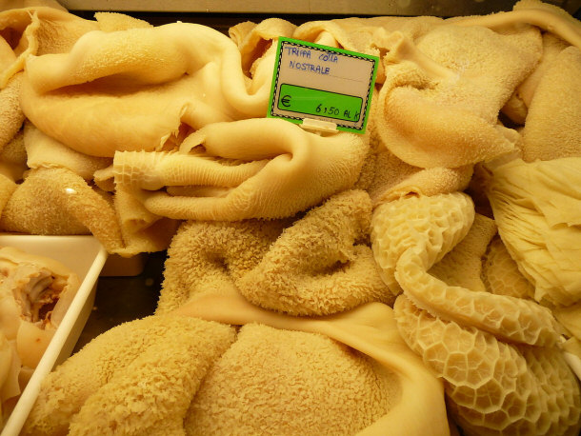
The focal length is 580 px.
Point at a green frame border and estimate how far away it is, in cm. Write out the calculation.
Pixel: (325, 49)
Endpoints: (273, 69), (372, 92)
Size in the image = √((372 - 273)² + (92 - 69)²) = 102 px
Physical size ≈ 9.6 cm
Depth = focal length × physical size / size in the image = 580 × 9.6 / 102 = 54.6 cm
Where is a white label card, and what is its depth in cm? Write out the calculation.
Pixel: (322, 85)
Endpoints: (273, 73), (370, 95)
Size in the image = √((370 - 273)² + (95 - 73)²) = 99 px
Physical size ≈ 9.6 cm
Depth = focal length × physical size / size in the image = 580 × 9.6 / 99 = 56.2 cm
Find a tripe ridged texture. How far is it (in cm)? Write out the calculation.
Pixel: (249, 183)
Endpoints: (117, 183), (363, 160)
Size in the image = √((363 - 117)² + (183 - 160)²) = 247 px
Physical size ≈ 23.2 cm
Depth = focal length × physical size / size in the image = 580 × 23.2 / 247 = 54.5 cm
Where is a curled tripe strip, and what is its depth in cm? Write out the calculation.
Pixel: (429, 244)
Endpoints: (377, 208), (550, 345)
Size in the image = √((550 - 377)² + (345 - 208)²) = 221 px
Physical size ≈ 18.9 cm
Depth = focal length × physical size / size in the image = 580 × 18.9 / 221 = 49.6 cm
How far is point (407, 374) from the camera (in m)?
0.47
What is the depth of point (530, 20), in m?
0.67
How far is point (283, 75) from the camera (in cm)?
54.8
